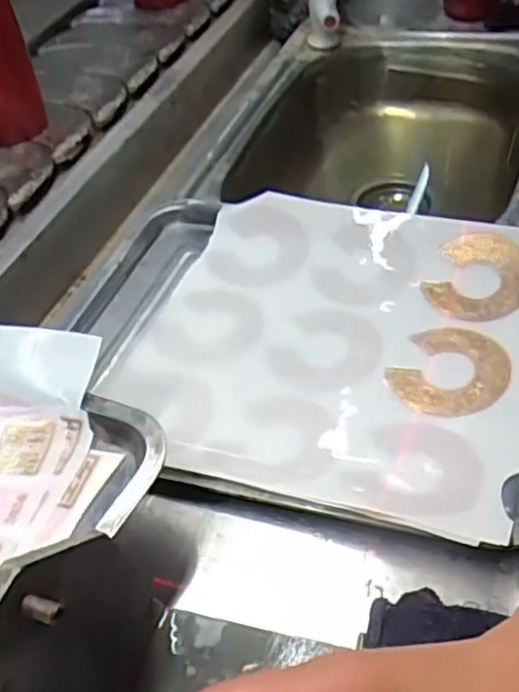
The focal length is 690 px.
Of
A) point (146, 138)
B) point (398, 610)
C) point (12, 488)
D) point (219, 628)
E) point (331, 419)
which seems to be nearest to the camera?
point (398, 610)

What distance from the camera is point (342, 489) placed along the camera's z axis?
406 mm

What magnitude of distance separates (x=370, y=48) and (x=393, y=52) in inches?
1.19

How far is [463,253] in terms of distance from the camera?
559mm

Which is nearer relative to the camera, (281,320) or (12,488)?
(12,488)

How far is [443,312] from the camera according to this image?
52.9 cm

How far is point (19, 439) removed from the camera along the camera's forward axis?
0.425 m

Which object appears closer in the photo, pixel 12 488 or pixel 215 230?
pixel 12 488

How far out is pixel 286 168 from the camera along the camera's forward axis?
0.901 m

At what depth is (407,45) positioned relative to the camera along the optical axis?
91.0 centimetres

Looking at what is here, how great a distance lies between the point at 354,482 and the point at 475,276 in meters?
0.222

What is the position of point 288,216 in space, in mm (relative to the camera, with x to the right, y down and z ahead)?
(27, -110, 617)

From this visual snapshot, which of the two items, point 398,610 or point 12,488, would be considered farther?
point 12,488

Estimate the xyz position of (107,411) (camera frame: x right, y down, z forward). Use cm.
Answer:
(-8.9, 4.0, 41.9)

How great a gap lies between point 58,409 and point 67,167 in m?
0.359

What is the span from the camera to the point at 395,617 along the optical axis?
30.6cm

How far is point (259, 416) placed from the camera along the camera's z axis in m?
0.485

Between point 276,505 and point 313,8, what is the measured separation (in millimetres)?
672

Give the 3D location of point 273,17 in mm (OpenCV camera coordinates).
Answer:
(22, -421, 959)

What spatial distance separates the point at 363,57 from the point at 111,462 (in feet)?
2.316

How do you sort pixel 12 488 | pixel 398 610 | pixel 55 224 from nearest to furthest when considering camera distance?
pixel 398 610, pixel 12 488, pixel 55 224

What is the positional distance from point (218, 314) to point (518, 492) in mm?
276

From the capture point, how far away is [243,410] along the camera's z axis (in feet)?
1.610
